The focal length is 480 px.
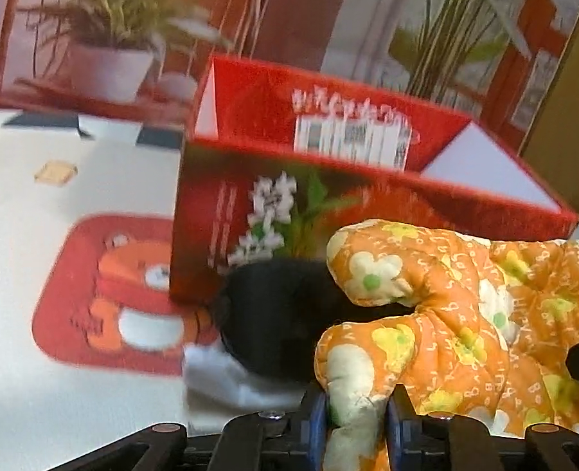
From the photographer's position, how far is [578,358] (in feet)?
0.565

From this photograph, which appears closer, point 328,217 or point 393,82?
point 328,217

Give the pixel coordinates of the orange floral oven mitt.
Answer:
(459, 321)

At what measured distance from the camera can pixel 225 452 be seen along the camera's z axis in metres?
0.084

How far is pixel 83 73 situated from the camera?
698 millimetres

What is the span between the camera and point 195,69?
71.8 centimetres

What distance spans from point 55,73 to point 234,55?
29.7 cm

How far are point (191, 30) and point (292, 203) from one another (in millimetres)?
496

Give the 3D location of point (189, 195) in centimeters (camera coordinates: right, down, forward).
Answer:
(-6.4, -2.6, 30.3)

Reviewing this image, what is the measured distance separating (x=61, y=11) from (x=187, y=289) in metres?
0.568

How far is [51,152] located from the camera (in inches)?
19.74

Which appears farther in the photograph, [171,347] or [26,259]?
[26,259]

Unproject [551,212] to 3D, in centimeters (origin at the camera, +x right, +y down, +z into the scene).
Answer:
(20.0, -2.1, 33.2)

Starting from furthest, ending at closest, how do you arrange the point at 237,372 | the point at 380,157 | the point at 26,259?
the point at 380,157
the point at 26,259
the point at 237,372

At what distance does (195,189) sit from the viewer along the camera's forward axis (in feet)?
0.988

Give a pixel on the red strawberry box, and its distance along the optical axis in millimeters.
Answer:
(362,205), 318 millimeters

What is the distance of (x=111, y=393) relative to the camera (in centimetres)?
26.9

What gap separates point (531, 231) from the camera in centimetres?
34.1

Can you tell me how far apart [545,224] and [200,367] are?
0.274 m
